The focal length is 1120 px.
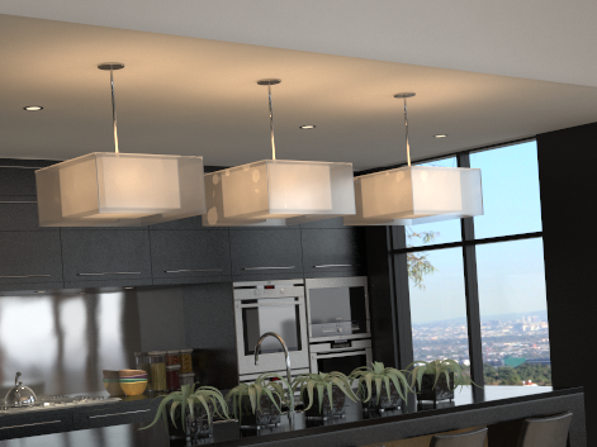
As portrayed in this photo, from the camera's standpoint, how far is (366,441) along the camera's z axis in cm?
505

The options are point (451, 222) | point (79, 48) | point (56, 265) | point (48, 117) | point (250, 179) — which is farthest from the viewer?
point (451, 222)

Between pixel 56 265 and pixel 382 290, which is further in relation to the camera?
pixel 382 290

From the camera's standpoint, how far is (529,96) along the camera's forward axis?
6.62 m

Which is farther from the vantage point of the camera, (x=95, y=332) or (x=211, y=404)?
(x=95, y=332)

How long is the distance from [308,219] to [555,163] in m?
2.82

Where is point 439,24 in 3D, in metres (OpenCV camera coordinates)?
(0.69, -0.97, 5.66)

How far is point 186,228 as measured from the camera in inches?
327

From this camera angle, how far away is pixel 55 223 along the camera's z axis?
201 inches

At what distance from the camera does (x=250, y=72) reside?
17.8 feet

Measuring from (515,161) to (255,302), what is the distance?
2.22 metres

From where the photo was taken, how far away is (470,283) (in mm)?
8683

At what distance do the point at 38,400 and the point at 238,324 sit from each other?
5.30 ft

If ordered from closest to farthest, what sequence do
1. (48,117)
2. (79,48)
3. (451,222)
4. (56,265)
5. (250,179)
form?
(79,48) < (250,179) < (48,117) < (56,265) < (451,222)

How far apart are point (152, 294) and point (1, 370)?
4.66 feet

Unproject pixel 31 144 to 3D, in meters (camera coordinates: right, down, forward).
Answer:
(-1.67, -0.49, 7.03)

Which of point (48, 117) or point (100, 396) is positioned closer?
point (48, 117)

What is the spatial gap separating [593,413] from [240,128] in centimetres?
315

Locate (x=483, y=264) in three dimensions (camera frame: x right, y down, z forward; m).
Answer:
(1.42, 0.32, 8.62)

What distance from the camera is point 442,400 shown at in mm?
5785

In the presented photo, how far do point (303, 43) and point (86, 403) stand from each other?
366 centimetres

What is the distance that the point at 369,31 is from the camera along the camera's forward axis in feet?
17.5

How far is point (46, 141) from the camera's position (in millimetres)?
6931
